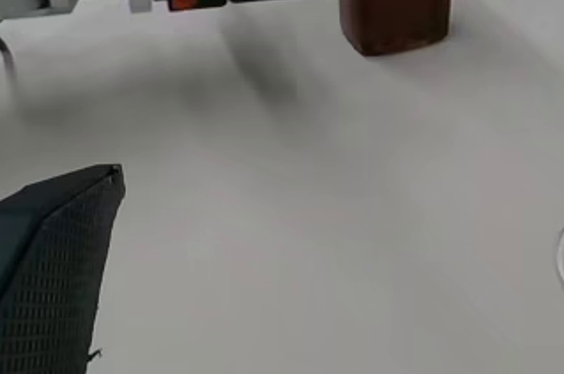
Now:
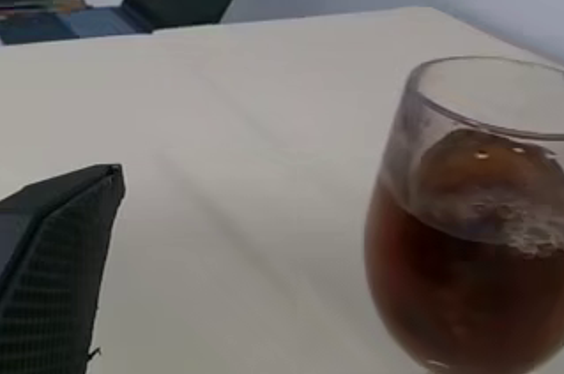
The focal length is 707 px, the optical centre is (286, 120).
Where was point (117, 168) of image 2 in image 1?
on the gripper
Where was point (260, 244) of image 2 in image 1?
[475, 20]
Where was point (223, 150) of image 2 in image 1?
out of view
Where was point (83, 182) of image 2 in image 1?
on the gripper
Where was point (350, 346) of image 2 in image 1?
out of view
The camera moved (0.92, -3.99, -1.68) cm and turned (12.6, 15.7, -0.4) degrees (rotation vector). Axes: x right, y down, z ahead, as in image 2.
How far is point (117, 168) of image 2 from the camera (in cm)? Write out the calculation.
In image 1: it moves with the camera, so can't triangulate
Depth by eye ≈ 10.1 cm
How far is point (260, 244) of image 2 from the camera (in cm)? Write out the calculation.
In image 1: (475, 20)
Lens distortion: small
With the camera's turn undone = (475, 20) rotated by (-12.6, -15.7, 0.4) degrees = (276, 179)
Disparity in y = 179 − 244 = -65 px
Pixels from centre = 179 − 120 = 59 px
Depth = (focal length × move down − pixels from centre × move ahead) ÷ disparity = (707 × (-3.99) − 59 × (-1.68)) ÷ (-65) = (-2820.93 − (-99.12)) ÷ (-65) = -2721.81 ÷ (-65) = 41.9 cm
